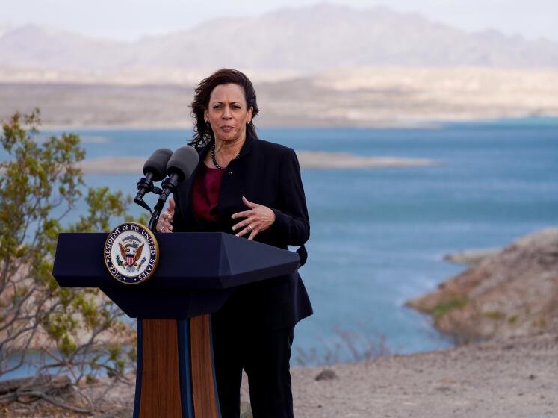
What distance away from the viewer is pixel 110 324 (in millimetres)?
11741

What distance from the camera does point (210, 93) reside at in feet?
19.5

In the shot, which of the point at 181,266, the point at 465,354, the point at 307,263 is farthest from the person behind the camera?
the point at 307,263

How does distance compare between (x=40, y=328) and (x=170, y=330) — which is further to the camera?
(x=40, y=328)

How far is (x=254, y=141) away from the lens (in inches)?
238

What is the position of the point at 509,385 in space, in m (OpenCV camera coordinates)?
(1.58, 1.21, 12.61)

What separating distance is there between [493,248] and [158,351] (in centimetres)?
4019

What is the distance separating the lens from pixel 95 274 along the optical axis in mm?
5160

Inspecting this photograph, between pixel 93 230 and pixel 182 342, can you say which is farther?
pixel 93 230

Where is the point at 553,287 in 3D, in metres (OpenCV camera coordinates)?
(4.23, 1.20, 28.26)

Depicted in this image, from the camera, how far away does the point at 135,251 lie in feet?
16.4

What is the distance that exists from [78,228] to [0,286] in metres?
0.64

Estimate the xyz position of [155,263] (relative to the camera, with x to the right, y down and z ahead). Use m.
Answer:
(-0.33, 0.15, 4.96)

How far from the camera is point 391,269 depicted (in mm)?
41891

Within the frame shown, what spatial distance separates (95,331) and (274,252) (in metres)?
7.01

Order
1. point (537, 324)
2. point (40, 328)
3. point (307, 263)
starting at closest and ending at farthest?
point (40, 328) → point (537, 324) → point (307, 263)

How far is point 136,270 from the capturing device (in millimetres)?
4995

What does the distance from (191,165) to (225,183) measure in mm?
352

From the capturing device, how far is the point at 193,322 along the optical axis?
5.45m

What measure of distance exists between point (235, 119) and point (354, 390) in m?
7.56

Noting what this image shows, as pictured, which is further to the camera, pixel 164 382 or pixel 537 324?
pixel 537 324

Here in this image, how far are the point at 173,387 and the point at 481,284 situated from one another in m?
27.0

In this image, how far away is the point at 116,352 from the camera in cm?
1135
